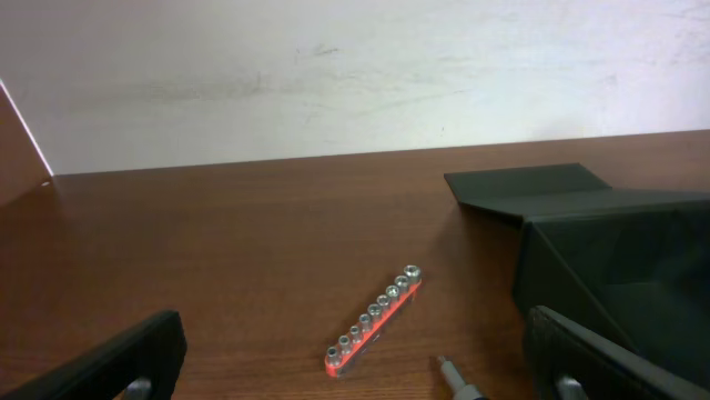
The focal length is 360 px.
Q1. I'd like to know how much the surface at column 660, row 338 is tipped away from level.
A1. Roughly 1°

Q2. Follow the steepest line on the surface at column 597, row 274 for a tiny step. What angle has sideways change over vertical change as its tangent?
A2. Roughly 3°

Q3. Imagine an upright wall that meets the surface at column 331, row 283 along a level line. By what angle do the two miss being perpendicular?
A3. Roughly 0°

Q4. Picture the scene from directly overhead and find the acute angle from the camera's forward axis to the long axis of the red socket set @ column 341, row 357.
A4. Roughly 44°

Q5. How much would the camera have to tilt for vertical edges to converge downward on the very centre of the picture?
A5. Roughly 59°

